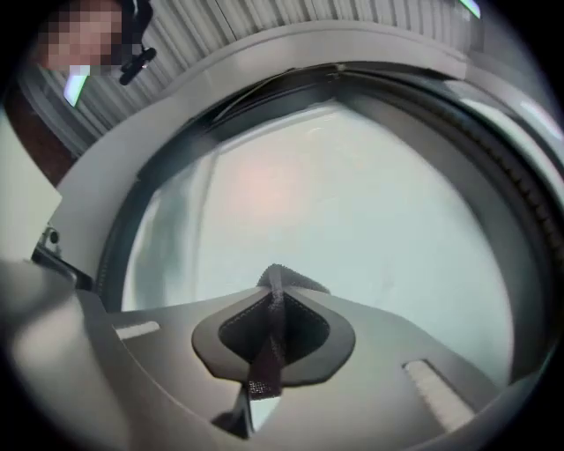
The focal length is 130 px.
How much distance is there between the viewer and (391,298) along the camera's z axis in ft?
0.272

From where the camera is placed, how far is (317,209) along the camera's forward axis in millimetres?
152

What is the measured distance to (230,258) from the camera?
164mm

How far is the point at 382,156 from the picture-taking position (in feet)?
0.505

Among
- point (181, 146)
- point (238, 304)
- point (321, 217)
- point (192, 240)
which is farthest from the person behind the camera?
point (181, 146)

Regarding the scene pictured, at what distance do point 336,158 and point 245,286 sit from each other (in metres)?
0.211

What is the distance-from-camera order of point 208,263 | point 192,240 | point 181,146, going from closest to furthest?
point 208,263 < point 192,240 < point 181,146

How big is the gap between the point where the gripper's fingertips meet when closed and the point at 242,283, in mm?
53

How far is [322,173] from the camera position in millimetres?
176

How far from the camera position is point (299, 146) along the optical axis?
0.225 m

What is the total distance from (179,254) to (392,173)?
0.363 m

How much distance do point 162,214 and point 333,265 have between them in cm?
46.8

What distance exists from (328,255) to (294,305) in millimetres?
61

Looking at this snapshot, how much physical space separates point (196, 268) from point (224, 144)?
14.67 inches

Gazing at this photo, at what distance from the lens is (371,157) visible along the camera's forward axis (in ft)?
0.522

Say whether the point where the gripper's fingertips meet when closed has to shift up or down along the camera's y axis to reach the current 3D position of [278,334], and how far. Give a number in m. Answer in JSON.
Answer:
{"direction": "down", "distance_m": 0.035}

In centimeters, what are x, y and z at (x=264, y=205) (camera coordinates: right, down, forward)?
(-2.3, -2.4, 18.5)

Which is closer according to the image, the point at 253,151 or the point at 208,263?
the point at 208,263

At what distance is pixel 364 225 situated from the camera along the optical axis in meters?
0.122

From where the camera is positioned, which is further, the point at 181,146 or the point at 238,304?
the point at 181,146

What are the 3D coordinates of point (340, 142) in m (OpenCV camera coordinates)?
(0.101, -0.137, 0.195)

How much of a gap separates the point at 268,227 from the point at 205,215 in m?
0.142

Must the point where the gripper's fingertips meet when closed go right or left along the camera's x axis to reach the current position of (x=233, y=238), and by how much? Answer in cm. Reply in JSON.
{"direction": "left", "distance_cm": 6.0}

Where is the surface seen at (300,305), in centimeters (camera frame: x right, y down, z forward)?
(1.2, 5.2, 7.6)

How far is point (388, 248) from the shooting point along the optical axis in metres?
0.103

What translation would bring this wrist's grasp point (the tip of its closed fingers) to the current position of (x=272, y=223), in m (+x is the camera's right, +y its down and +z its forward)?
(-0.004, -0.052, 0.059)

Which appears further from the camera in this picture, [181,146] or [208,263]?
[181,146]
